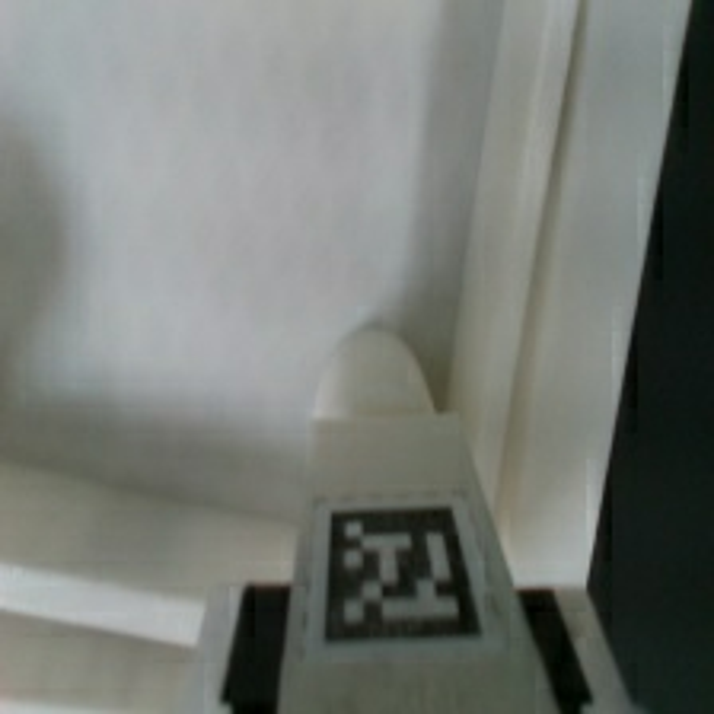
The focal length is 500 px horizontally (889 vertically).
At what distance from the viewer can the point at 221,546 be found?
133mm

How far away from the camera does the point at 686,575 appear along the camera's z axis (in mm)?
157

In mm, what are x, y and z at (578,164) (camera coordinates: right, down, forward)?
(44, -21, 102)

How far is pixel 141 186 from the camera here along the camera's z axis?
0.122m

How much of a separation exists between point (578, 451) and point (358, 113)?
67 mm

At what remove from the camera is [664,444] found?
14.8cm

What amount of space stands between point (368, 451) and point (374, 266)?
0.046 m

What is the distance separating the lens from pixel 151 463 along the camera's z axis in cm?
13.4

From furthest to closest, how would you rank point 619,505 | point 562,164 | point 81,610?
point 619,505 > point 81,610 > point 562,164

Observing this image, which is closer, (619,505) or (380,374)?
(380,374)

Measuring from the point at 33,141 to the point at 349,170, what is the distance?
74 millimetres

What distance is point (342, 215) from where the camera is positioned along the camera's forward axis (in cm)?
12.6

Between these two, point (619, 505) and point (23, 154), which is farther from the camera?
point (619, 505)

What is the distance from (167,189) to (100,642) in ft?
0.227

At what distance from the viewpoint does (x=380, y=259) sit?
0.421 ft

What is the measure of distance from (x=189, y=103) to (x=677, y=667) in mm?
174

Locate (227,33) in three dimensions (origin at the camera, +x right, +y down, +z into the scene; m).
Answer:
(-0.031, -0.041, 0.117)

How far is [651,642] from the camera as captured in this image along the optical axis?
0.160 m

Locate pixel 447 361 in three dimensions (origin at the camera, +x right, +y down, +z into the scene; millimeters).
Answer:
(23, 2, 135)

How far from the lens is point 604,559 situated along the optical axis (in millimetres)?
153

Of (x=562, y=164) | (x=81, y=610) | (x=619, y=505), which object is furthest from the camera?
(x=619, y=505)

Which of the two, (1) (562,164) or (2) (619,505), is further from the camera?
(2) (619,505)

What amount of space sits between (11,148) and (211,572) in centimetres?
7.4
